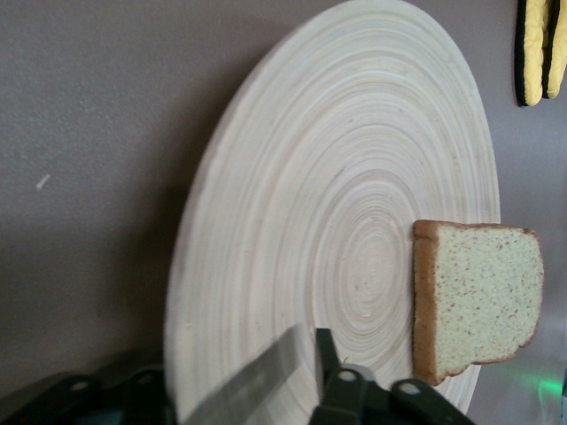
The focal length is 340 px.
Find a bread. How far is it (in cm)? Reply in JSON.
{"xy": [477, 272], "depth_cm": 25.7}
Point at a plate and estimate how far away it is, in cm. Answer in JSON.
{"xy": [353, 136], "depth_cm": 18.6}
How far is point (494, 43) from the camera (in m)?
0.403
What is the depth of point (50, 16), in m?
0.107
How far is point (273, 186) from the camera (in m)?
0.140
